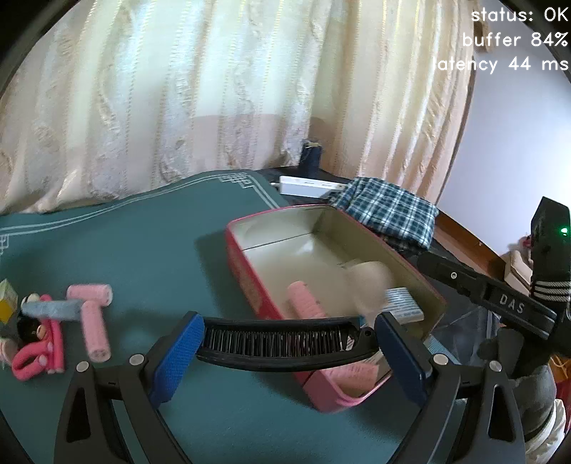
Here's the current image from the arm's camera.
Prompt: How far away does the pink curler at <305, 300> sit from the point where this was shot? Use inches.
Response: roughly 9.0 inches

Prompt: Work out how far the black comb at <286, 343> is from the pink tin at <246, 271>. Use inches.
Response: roughly 4.9 inches

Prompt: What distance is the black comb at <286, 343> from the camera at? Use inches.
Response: roughly 4.3 inches

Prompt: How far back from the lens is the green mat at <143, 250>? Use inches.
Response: roughly 11.2 inches

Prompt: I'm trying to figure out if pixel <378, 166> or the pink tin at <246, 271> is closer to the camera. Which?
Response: the pink tin at <246, 271>

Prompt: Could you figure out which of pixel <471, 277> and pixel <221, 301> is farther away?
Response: pixel <221, 301>

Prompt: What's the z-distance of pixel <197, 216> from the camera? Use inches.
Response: roughly 14.4 inches

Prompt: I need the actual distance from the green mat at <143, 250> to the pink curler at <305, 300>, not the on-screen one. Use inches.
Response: roughly 10.0 inches

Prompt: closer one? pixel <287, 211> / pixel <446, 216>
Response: pixel <287, 211>

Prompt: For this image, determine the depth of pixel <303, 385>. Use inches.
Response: roughly 6.9 inches

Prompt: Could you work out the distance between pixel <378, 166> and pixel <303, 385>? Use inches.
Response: roughly 30.6 inches

